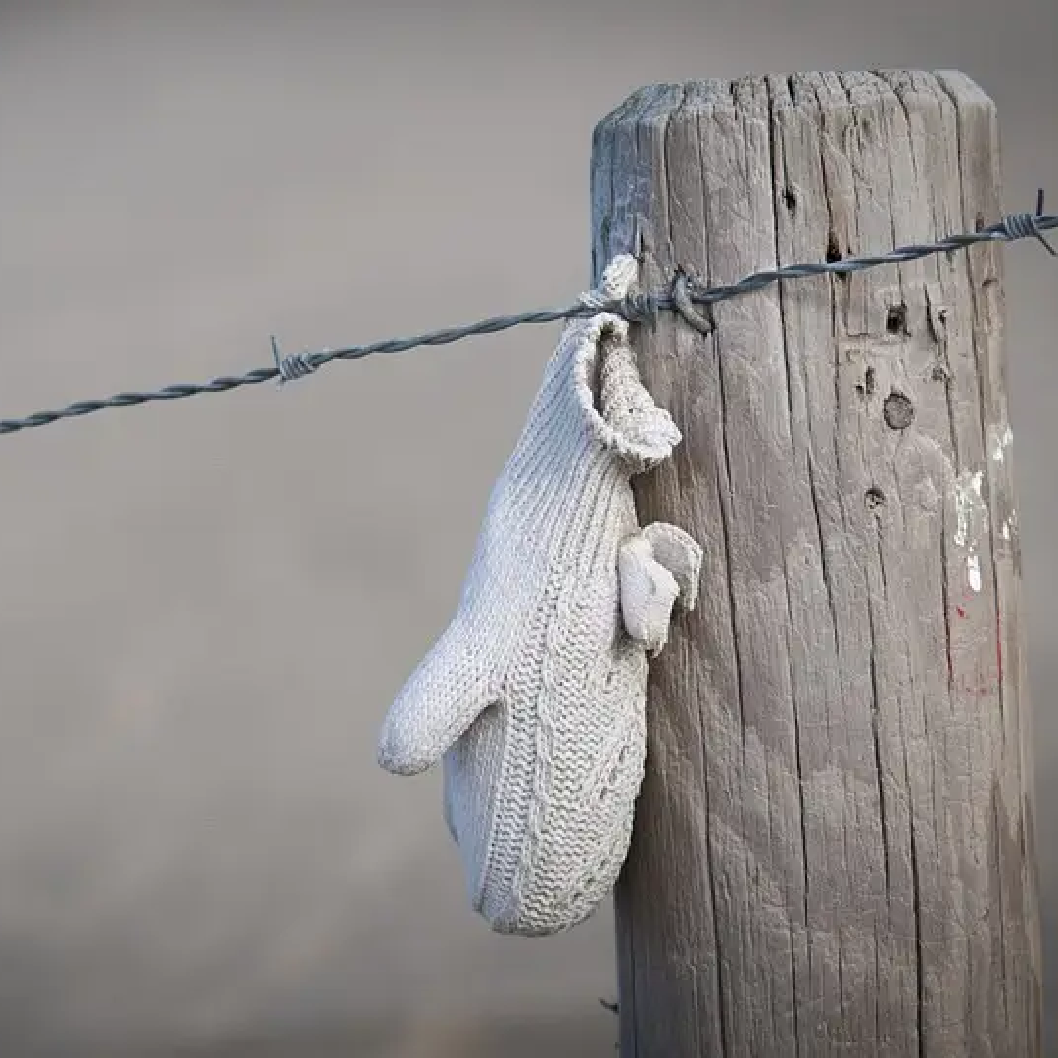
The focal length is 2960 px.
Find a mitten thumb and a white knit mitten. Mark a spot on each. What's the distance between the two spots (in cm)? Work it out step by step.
Mitten thumb: pixel (437, 702), depth: about 96.8 cm
White knit mitten: pixel (551, 645), depth: about 96.5 cm
Gap across the image: about 4.1 cm
Depth gap = 96.8 - 96.5 = 0.3 cm
Straight-line distance = sqrt(gap across the image^2 + depth gap^2) = sqrt(4.1^2 + 0.3^2) = 4.1 cm
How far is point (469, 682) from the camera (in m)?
0.969
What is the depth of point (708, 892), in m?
0.972
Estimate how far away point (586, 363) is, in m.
0.968
